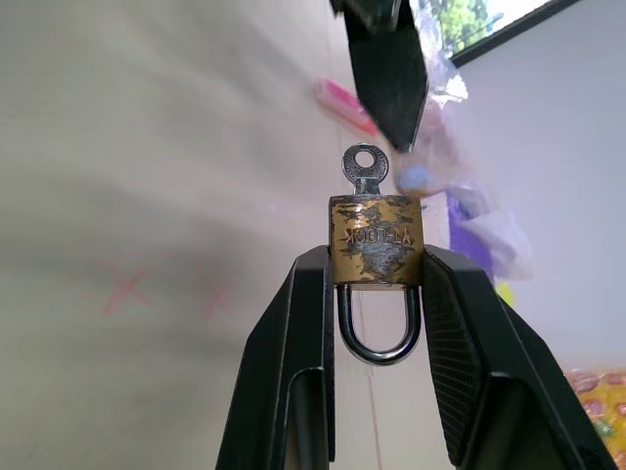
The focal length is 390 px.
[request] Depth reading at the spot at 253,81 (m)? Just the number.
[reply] 0.329
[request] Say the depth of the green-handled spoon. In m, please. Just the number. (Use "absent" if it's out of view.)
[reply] absent
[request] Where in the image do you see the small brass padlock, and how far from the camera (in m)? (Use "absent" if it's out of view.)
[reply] 376,241, 0.096 m
